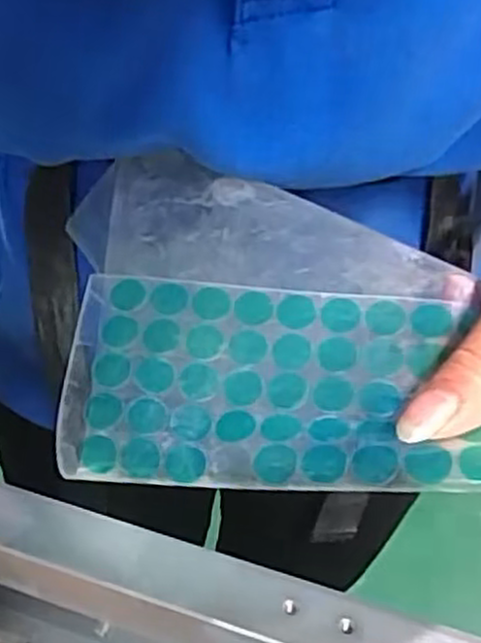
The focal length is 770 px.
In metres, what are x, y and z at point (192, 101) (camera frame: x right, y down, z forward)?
(-0.015, -0.065, 0.237)

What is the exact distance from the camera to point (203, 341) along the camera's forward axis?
0.23 m

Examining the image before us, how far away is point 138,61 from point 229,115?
0.03m

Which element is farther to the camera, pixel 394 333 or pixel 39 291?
pixel 39 291

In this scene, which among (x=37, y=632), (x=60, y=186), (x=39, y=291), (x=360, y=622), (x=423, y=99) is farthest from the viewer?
(x=39, y=291)

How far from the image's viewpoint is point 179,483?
21.0 centimetres

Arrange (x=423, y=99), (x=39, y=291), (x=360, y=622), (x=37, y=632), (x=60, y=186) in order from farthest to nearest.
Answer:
(x=39, y=291) → (x=60, y=186) → (x=37, y=632) → (x=423, y=99) → (x=360, y=622)

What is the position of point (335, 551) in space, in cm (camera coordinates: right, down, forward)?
(6.1, 14.8, 49.0)

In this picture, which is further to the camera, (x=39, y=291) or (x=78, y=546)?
(x=39, y=291)

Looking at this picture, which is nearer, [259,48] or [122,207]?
[259,48]

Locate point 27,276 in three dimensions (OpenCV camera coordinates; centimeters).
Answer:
(-10.8, -2.3, 38.7)

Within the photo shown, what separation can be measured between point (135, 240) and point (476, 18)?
11.9cm

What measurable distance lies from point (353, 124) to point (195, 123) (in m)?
0.05

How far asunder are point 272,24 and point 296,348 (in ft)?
0.30

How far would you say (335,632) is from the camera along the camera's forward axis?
21.2 centimetres

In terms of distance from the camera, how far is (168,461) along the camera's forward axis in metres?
0.21

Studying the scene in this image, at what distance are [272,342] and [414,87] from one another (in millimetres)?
88

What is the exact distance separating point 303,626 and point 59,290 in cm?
22.0

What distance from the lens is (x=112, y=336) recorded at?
0.23 m

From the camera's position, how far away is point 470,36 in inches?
9.33

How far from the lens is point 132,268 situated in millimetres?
253

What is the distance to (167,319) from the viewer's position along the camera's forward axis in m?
0.23

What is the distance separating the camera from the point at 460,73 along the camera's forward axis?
24.7cm
